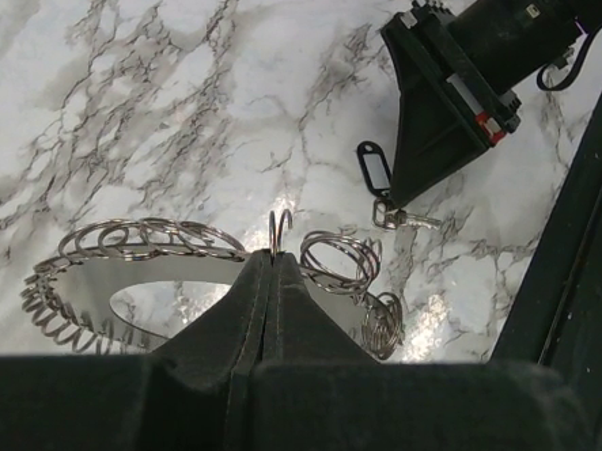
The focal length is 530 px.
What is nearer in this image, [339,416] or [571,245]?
[339,416]

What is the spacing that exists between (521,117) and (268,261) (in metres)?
0.38

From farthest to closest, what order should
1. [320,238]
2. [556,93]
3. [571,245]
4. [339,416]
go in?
[556,93], [571,245], [320,238], [339,416]

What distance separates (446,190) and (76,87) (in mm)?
283

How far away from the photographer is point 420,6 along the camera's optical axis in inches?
12.14

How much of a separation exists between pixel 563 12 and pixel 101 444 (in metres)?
0.32

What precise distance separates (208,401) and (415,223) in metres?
0.35

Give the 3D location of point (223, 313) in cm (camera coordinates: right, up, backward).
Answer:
(-1.4, -1.6, -10.0)

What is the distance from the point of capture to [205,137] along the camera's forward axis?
381 millimetres

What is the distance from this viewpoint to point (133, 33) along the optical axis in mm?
408

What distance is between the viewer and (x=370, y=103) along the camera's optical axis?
422mm

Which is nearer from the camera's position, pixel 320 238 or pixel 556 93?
pixel 320 238

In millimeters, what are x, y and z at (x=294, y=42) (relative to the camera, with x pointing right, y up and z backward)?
(-6, 152, -435)

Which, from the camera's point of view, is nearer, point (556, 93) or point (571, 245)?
point (571, 245)

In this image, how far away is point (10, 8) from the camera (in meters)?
0.40

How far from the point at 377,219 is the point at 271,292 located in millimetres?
274

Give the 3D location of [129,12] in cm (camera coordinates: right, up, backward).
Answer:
(-13.8, 17.1, -41.6)

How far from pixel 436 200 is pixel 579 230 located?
117 mm

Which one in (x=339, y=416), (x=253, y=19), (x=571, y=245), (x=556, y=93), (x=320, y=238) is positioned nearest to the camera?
(x=339, y=416)

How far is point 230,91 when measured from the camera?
402mm

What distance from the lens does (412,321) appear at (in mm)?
353

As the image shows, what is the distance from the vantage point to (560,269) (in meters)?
0.39

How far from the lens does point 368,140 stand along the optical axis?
40.7 cm
